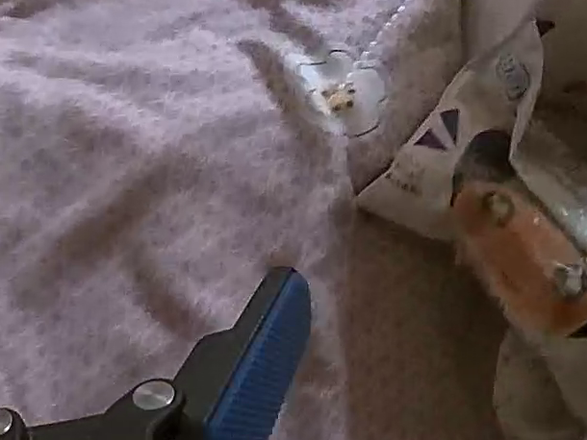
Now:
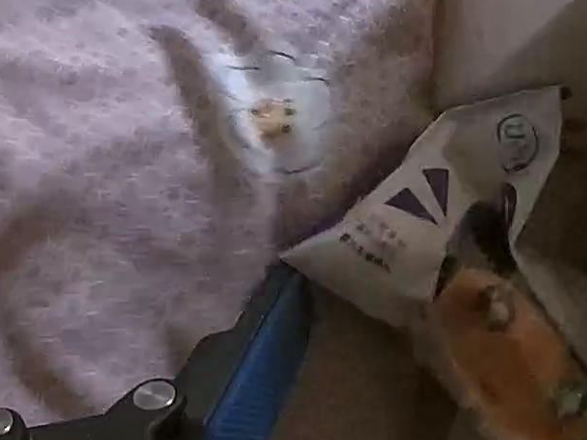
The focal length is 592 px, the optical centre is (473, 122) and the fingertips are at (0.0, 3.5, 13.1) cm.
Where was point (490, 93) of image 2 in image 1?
[494, 48]
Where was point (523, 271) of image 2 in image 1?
[521, 176]
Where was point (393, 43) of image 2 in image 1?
[428, 38]
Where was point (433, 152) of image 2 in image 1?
[450, 98]
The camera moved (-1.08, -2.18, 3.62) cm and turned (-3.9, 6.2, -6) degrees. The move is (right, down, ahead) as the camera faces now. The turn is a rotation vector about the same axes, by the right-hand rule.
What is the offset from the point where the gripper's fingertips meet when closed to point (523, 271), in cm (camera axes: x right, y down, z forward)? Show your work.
In image 1: (521, 176)
Lens distortion: small
Without the rotation = (521, 176) rotated by (3.9, -6.2, 6) degrees = (453, 137)
Disparity in y = 137 - 271 = -134 px
Pixels from centre = 137 - 122 = 15 px
Depth = (focal length × move down - pixels from centre × move ahead) / disparity = (592 × (-2.18) - 15 × 3.62) / (-134) = (-1290.56 - 54.3) / (-134) = -1344.86 / (-134) = 10.0 cm
Right of the camera = (x - centre x) × depth / focal length = (523 - 473) × 10.0 / 592 = 0.8 cm
Down from the camera = (y - centre y) × depth / focal length = (271 - 122) × 10.0 / 592 = 2.5 cm
From the fingertips = (right, down, depth) - fingertips = (0.8, 2.5, 10.0) - (0.0, 3.5, 13.1) = (0.8, -1.0, -3.1) cm
Would closing now pinch that exact spot? maybe
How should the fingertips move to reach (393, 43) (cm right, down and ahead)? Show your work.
In image 1: (428, 38)
Lens distortion: small
Without the rotation = (428, 38) rotated by (3.9, -6.2, 6) degrees = (373, -13)
Disparity in y = -13 - 43 = -56 px
Pixels from centre = -13 - 122 = -135 px
Depth = (focal length × move down - pixels from centre × move ahead) / disparity = (592 × (-2.18) - (-135) × 3.62) / (-56) = (-1290.56 - (-488.7)) / (-56) = -801.86 / (-56) = 14.3 cm
Right of the camera = (x - centre x) × depth / focal length = (393 - 473) × 14.3 / 592 = -1.9 cm
Down from the camera = (y - centre y) × depth / focal length = (43 - 122) × 14.3 / 592 = -1.9 cm
From the fingertips = (right, down, depth) - fingertips = (-1.9, -1.9, 14.3) - (0.0, 3.5, 13.1) = (-1.9, -5.4, 1.2) cm
Would closing now pinch that exact spot? no
